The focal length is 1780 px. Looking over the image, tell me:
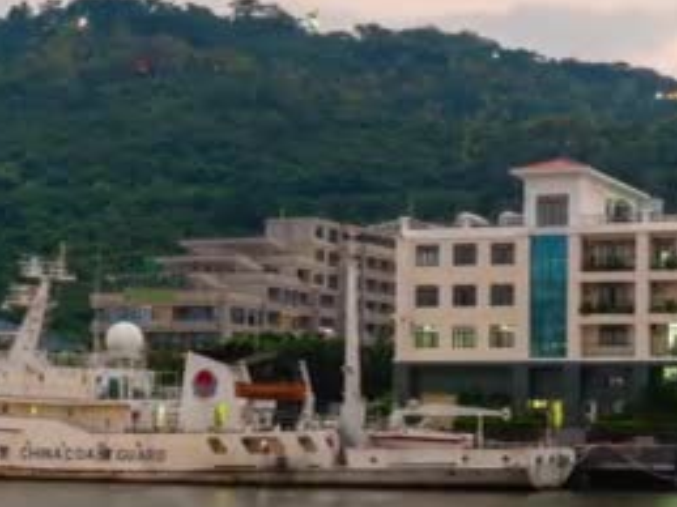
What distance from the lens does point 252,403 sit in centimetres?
7167

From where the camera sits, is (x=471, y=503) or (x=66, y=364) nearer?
(x=471, y=503)

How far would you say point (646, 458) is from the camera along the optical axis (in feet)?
220

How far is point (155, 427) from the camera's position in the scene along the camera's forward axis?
227 feet

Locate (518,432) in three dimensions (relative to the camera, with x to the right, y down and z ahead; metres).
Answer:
(7.70, 7.65, 75.84)

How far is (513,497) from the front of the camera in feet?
202

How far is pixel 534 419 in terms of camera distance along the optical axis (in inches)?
3104

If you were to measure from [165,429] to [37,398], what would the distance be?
204 inches

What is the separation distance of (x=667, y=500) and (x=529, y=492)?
5.31m

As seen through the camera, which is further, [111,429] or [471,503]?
[111,429]

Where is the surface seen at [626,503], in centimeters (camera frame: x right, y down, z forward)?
(971, 845, 5979)

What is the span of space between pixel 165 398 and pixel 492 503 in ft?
57.4

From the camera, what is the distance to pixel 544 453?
64627 mm

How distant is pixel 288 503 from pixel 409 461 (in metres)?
7.21

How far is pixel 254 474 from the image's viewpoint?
6684 centimetres

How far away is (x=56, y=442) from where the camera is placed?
225 ft

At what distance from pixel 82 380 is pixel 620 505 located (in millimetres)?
22546

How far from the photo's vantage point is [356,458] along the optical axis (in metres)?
65.7

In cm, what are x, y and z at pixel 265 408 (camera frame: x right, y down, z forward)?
(-291, 624, 7207)

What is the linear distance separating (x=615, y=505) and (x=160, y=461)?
60.7 ft
